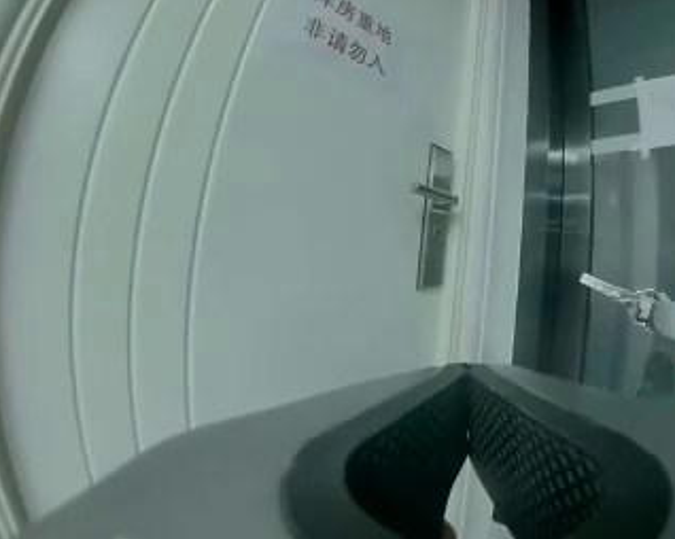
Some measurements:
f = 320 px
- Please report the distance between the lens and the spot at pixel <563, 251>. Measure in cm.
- approx. 82.6 cm
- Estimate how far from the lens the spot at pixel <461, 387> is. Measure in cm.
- approx. 9.8 cm
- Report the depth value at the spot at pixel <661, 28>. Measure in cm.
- approx. 47.4 cm
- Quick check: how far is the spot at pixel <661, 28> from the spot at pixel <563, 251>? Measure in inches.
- approx. 34.1 in
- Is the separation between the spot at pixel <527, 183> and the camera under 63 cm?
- no
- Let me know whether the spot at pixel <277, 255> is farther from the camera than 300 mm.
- yes
